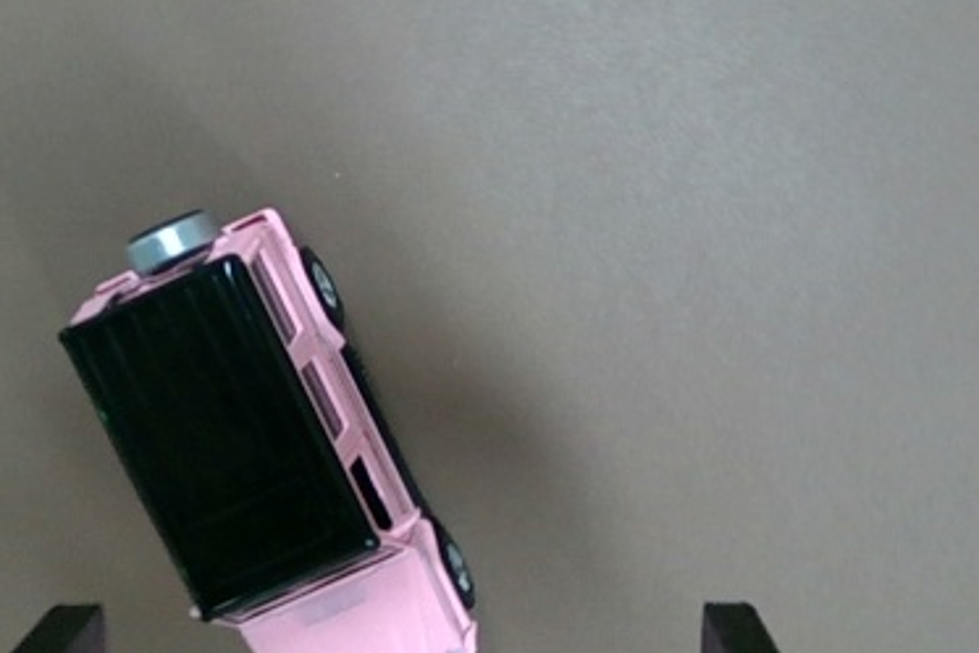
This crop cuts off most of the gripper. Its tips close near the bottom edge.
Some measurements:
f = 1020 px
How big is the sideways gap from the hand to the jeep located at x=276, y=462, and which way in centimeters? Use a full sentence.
To be in line with the jeep located at x=276, y=462, the fingertips should slide 3.1 centimetres left.

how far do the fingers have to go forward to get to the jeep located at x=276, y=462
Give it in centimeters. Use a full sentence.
Moving straight along its axis, the tool tip reaches the level of the jeep located at x=276, y=462 after 5.6 centimetres.

